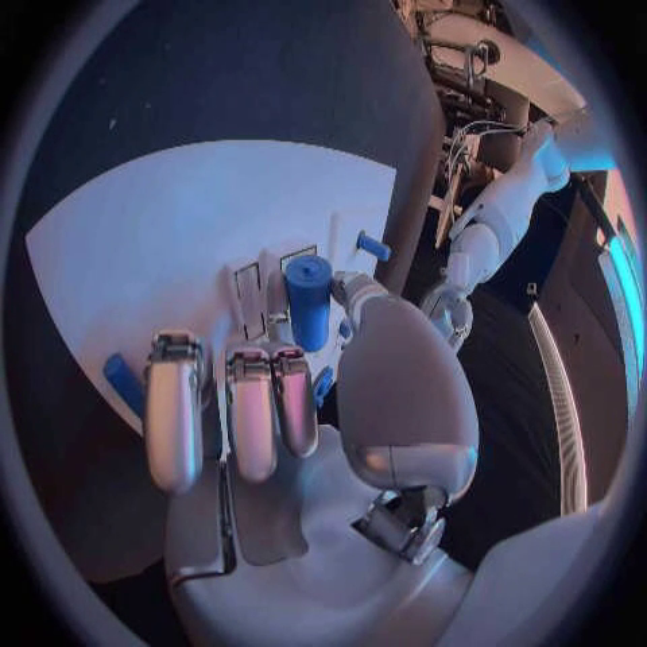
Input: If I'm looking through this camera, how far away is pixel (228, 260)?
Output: 11.5cm
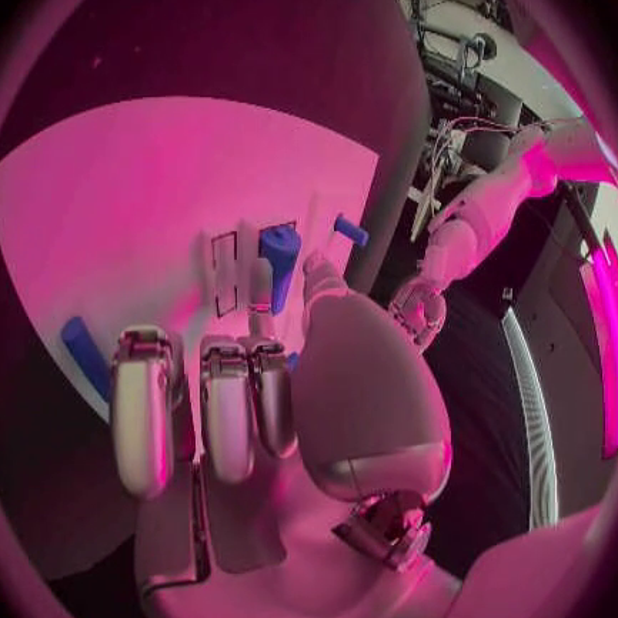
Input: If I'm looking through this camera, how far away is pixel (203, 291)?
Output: 13.1cm
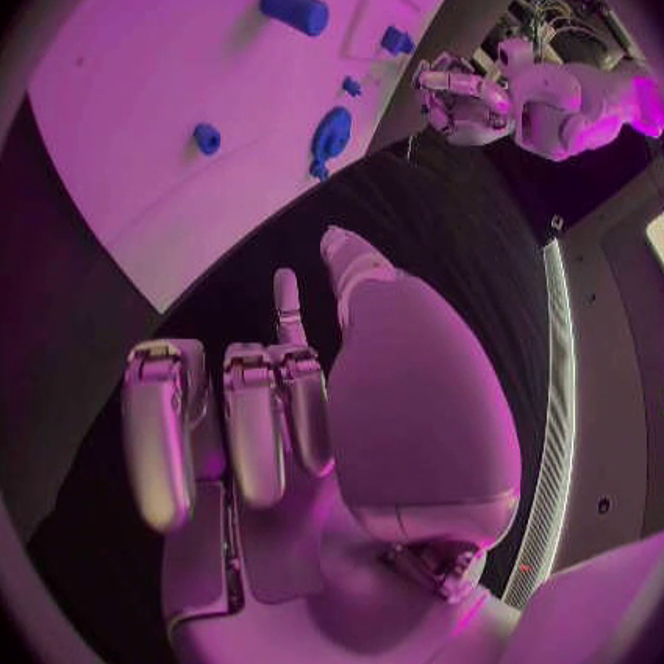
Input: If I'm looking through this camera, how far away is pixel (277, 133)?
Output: 15.3cm
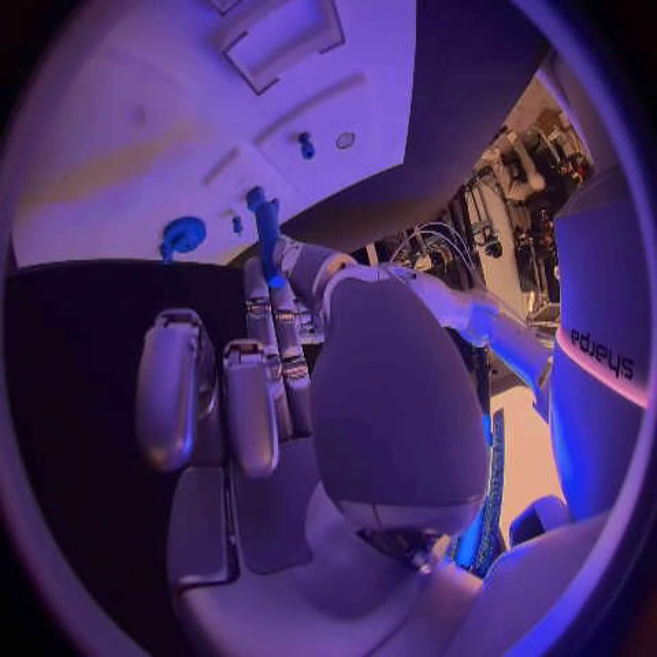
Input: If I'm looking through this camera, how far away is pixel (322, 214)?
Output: 34.2cm
